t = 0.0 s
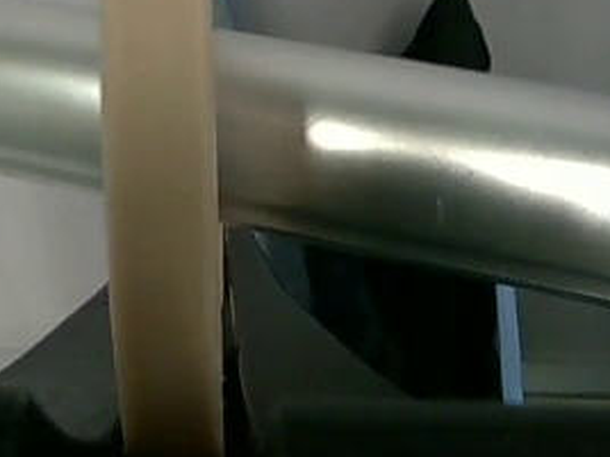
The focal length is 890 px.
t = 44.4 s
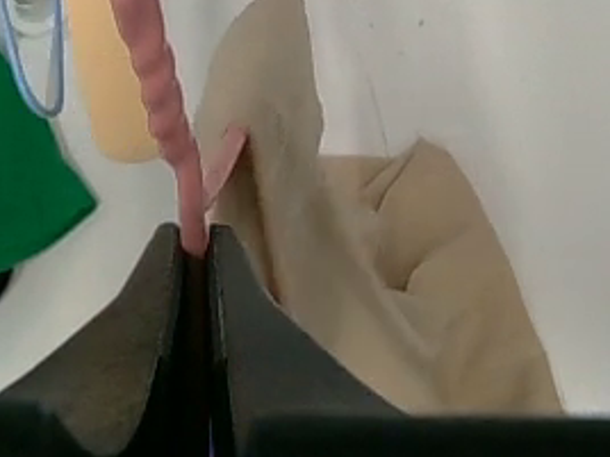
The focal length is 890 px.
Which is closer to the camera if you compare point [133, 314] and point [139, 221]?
point [133, 314]
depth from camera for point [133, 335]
approximately 0.093 m
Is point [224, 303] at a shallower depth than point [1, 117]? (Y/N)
Y
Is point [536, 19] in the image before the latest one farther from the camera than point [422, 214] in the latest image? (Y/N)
N
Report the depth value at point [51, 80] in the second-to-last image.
approximately 0.083 m
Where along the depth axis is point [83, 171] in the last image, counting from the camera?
approximately 0.668 m
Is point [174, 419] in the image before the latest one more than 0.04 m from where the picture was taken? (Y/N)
Y
